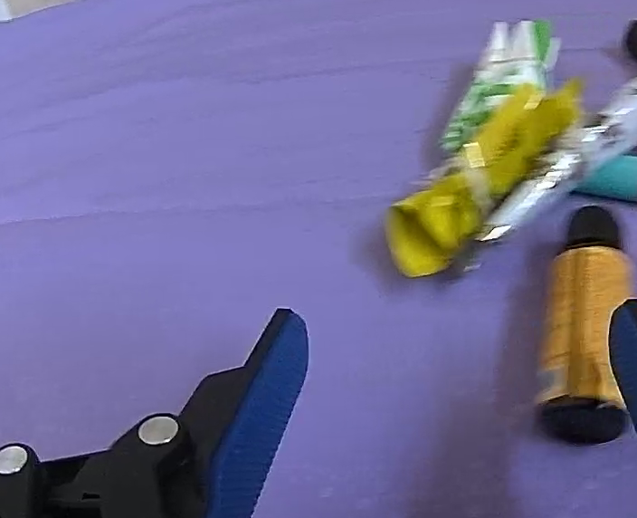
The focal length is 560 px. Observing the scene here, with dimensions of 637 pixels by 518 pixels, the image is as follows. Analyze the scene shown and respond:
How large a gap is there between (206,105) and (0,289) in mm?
140

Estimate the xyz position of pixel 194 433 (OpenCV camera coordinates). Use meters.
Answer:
(-0.021, 0.028, 0.087)

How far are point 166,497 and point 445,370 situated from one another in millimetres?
98

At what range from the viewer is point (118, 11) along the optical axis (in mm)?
408

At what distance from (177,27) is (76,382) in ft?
0.869

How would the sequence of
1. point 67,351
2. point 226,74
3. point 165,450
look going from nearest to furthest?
point 165,450, point 67,351, point 226,74

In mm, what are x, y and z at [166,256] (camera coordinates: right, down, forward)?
(-60, 0, 212)

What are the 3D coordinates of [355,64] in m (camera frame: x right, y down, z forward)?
(0.017, -0.099, 0.272)

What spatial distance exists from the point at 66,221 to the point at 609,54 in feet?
0.902

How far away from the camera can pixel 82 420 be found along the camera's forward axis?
0.172 meters

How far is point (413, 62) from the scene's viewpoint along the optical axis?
26.1 cm

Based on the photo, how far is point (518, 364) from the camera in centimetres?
14.7

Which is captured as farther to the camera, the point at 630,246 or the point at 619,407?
the point at 630,246

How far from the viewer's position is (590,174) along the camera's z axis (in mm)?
167

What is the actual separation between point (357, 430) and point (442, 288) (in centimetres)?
5.3

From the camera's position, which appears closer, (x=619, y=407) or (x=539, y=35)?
(x=619, y=407)

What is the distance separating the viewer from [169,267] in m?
0.207

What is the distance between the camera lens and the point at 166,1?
0.397 meters

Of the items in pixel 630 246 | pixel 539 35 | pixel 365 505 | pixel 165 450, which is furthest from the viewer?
pixel 539 35

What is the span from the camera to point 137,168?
25.6cm

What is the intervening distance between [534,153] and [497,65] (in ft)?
0.185

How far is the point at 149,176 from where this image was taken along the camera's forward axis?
249 millimetres
